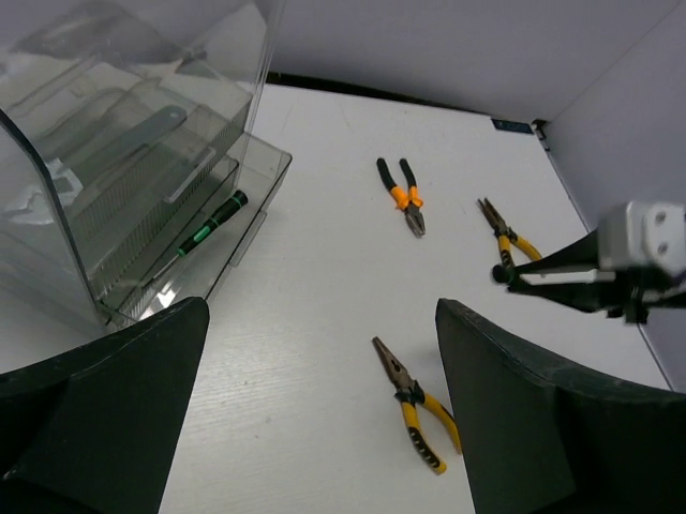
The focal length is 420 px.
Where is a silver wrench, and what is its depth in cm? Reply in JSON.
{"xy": [145, 131], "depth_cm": 40.8}
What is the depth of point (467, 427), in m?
0.115
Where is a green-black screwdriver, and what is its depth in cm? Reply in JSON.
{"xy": [211, 222], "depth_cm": 44.1}
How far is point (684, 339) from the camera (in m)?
0.700
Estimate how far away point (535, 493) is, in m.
0.077
